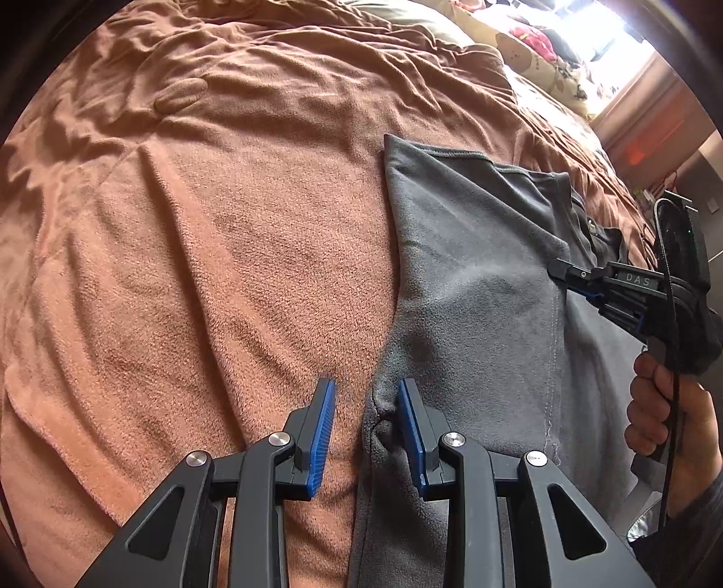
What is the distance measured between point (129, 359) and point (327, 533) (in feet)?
0.388

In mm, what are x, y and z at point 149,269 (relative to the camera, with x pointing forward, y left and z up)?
(114, 112, 23)

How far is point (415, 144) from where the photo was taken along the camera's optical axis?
20.5 centimetres

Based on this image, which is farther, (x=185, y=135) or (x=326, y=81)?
(x=326, y=81)

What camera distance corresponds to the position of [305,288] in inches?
5.41

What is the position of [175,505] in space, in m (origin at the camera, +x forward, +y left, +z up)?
(0.047, 0.049, -0.050)

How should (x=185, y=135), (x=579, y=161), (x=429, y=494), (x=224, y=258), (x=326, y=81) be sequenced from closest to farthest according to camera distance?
(x=429, y=494) → (x=224, y=258) → (x=185, y=135) → (x=326, y=81) → (x=579, y=161)

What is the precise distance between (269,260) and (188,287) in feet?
0.148

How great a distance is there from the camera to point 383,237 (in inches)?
6.57

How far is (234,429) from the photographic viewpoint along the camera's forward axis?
0.331ft

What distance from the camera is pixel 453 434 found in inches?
3.16

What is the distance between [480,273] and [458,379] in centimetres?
7.4

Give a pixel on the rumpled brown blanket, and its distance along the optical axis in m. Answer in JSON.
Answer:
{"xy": [204, 249], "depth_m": 0.121}

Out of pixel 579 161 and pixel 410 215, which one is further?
pixel 579 161

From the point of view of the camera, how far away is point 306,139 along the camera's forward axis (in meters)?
0.183

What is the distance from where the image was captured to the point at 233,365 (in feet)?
0.346

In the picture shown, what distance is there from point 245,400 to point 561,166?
1.355ft

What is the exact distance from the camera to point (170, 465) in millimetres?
84
